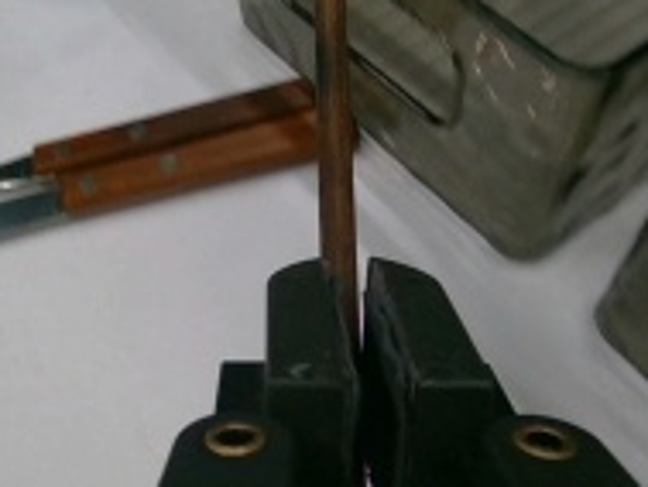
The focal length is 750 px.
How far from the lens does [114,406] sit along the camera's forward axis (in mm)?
203

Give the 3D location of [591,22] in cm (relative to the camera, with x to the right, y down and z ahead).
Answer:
(9.6, -8.0, 27.8)

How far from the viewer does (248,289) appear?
22.2 cm

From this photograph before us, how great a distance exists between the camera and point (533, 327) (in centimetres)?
21.1

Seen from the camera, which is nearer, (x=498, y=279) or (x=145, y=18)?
(x=498, y=279)

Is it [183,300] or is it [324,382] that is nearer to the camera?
[324,382]

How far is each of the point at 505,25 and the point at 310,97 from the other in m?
0.093

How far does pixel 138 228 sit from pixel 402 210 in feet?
0.276

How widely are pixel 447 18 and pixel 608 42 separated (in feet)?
0.378

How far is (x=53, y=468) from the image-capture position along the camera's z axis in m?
0.194

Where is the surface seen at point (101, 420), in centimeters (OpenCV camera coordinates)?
(-6.2, 4.9, 20.1)

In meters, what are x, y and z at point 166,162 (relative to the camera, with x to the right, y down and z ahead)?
(-0.051, -0.026, 0.239)

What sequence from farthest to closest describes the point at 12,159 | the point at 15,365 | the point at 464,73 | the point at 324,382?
the point at 12,159 → the point at 15,365 → the point at 464,73 → the point at 324,382

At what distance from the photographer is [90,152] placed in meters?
0.243

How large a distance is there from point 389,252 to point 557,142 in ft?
0.211

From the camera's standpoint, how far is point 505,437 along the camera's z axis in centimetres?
6.8

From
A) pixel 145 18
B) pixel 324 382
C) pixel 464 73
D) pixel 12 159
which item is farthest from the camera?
pixel 145 18

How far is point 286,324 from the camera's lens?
0.083 metres

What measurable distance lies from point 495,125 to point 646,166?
0.060 m

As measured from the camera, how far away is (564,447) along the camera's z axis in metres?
0.068

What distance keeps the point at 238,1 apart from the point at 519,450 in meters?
0.262

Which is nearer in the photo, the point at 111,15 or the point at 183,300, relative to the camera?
the point at 183,300

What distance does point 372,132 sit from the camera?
0.809 feet
